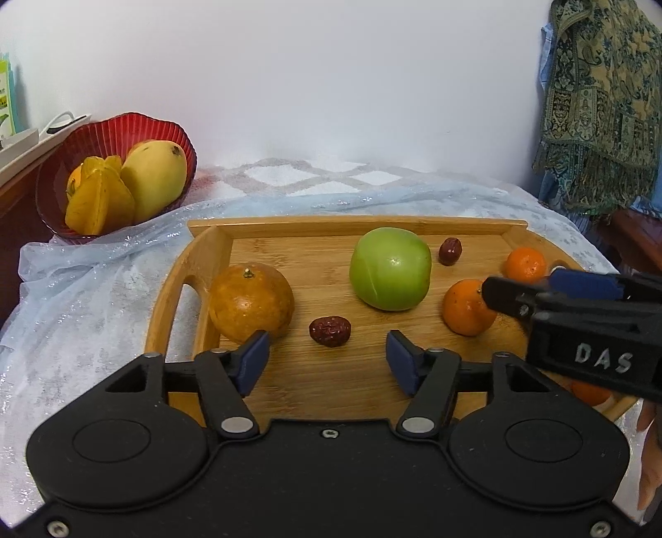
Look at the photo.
Query: Planning a pinch grasp: is the green apple narrower than the 0.95in finger gap? Write 1 for yes and 0 for no.
Result: 0
Query: Tell me if the dried red date at pixel (332,331) is wider than 2in. Write 1 for yes and 0 for no.
Result: 0
Query: The wooden tray is how far from the camera? Tell me briefly.
Result: Maybe 7.0in.
Query: How distant is the wooden tray at pixel (306,380) from the green apple at pixel (392,260)? Tell me briefly.
Result: About 3.6in apart.
